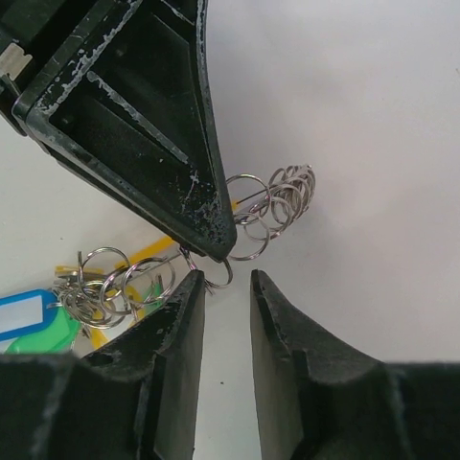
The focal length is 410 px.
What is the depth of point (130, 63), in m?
0.137
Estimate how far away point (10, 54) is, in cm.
11.4
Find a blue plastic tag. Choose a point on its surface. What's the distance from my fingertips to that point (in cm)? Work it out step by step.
Where the fingertips would meet: at (226, 278), depth ≈ 14.9 cm
Blue plastic tag: at (11, 316), depth ≈ 21.2 cm
Forward = object depth - fingertip depth = 21.2 - 14.9 = 6.3 cm
Right of the fingertips ≈ -11.2 cm
Down from the fingertips ≈ 2.8 cm
Straight-line distance = sqrt(forward^2 + right^2 + down^2) = sqrt(6.3^2 + (-11.2)^2 + 2.8^2) = 13.2 cm
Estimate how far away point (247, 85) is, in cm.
31.5
